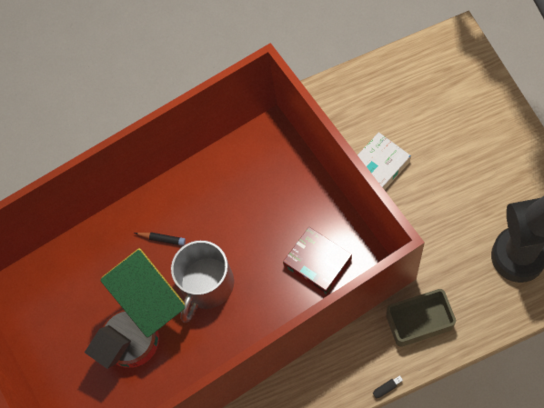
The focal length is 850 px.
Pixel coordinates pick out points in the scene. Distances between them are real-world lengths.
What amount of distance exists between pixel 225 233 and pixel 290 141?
195 millimetres

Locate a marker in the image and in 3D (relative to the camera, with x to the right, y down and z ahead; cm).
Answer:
[163,238], at (-17.5, 5.6, 137.9)

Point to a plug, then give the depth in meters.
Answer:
(387, 387), 1.259 meters

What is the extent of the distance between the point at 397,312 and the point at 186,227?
368mm

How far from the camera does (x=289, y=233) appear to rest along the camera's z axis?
4.516 ft

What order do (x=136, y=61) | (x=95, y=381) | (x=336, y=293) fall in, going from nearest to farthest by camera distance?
1. (x=336, y=293)
2. (x=95, y=381)
3. (x=136, y=61)

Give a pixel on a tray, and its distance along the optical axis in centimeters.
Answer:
(420, 317), 130.4 centimeters

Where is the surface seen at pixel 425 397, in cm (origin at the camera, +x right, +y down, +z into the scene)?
(34.0, 43.0, 188.0)

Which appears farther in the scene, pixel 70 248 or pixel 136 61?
pixel 136 61

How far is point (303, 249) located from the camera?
4.386 feet

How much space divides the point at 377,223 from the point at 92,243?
468mm

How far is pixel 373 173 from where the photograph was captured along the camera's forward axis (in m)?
1.38

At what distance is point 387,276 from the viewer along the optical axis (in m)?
1.21

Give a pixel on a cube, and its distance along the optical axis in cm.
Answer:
[107, 346], 124.5 cm

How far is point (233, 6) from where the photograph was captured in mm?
2326

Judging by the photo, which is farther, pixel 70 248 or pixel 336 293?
pixel 70 248

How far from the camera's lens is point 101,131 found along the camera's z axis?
221.2 cm

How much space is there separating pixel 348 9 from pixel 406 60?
0.85m

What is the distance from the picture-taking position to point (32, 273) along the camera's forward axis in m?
1.39

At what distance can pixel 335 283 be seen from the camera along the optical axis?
133.7 cm

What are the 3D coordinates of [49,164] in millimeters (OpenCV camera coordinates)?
(-567, -102, 2189)
